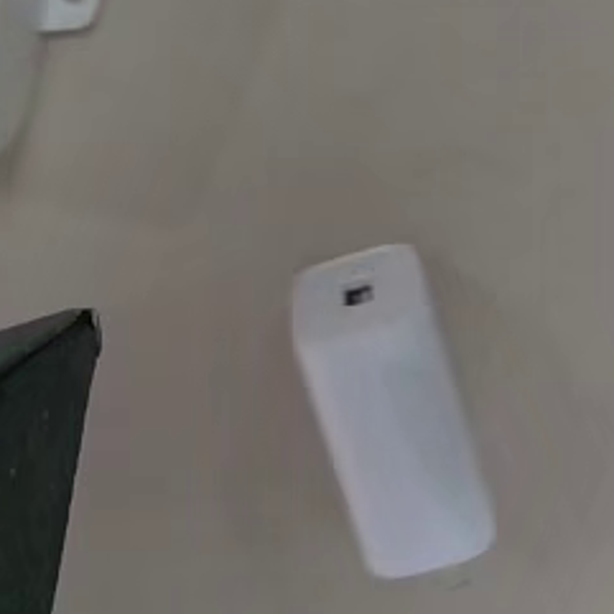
length of the white charger: 58 mm.
the white charger width across: 24 mm.
